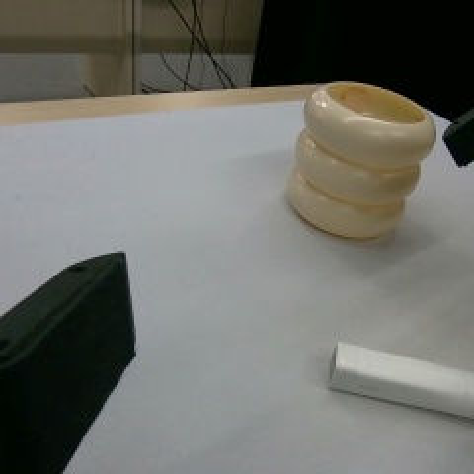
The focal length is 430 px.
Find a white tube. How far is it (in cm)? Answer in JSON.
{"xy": [397, 380], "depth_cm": 22.6}
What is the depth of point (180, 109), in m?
0.539
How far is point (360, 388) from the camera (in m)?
0.230
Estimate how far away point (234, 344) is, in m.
0.248
